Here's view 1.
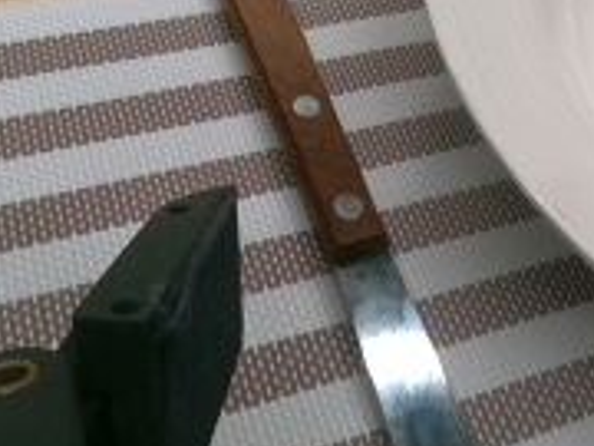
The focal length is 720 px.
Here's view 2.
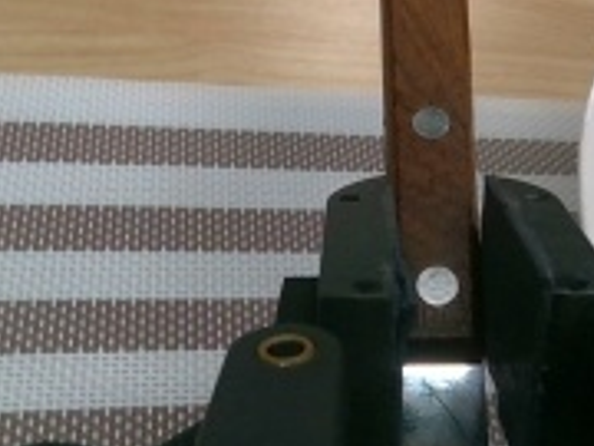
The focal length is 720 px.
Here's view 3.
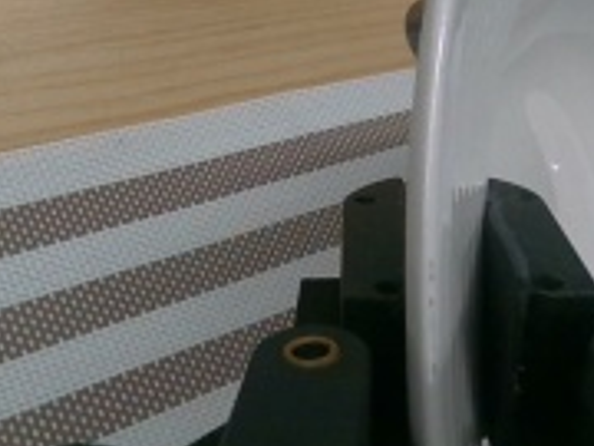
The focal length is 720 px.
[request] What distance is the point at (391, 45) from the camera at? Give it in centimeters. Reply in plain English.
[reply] The camera is separated from the point at (391, 45) by 26.6 centimeters.
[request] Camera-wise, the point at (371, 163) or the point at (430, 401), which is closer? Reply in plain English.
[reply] Between the point at (371, 163) and the point at (430, 401), the one closer to the camera is the point at (430, 401).
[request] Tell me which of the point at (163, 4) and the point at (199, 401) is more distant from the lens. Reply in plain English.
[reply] Of the point at (163, 4) and the point at (199, 401), the more distant from the viewpoint is the point at (163, 4).
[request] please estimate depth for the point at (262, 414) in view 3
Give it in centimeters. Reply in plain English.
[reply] Seen from the camera, the point at (262, 414) in view 3 lies at a depth of 6.5 centimeters.
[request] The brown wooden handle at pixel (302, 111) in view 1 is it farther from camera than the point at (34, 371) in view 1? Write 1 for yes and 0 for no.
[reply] 1
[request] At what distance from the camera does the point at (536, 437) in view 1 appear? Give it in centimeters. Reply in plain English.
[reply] Seen from the camera, the point at (536, 437) in view 1 lies at a depth of 13.7 centimeters.
